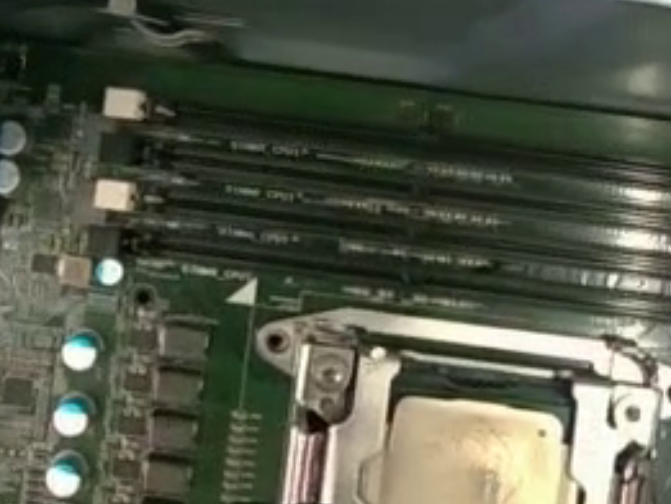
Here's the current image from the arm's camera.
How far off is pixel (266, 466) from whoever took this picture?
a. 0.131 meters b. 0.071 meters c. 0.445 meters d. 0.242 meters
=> d.
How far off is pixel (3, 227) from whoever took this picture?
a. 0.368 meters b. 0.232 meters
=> b.
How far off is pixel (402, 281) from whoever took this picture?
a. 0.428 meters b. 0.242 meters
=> b.
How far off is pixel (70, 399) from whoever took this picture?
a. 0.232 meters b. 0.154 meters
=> a.
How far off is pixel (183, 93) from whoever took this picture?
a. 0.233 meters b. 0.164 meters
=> a.
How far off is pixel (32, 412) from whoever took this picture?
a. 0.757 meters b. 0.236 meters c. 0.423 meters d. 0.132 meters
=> b.
